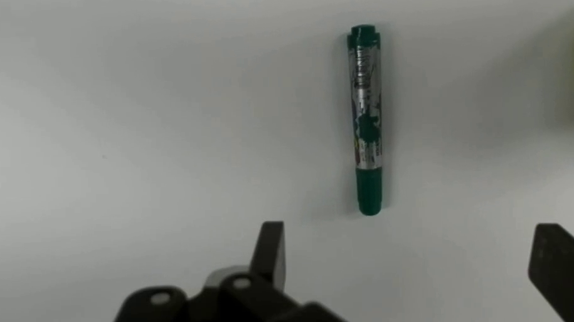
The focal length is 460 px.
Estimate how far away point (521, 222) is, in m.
0.320
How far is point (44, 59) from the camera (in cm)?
28.8
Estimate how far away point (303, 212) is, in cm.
31.9
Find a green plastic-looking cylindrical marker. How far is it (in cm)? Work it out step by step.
Location: (364, 37)
Endpoints: (363, 25), (367, 215)
Apparent span = sqrt((367 - 363)^2 + (215 - 25)^2) = 190 px
Real span ≈ 11.9 cm
Depth = focal length * real span / apparent span = 460 * 11.9 / 190 = 28.8 cm
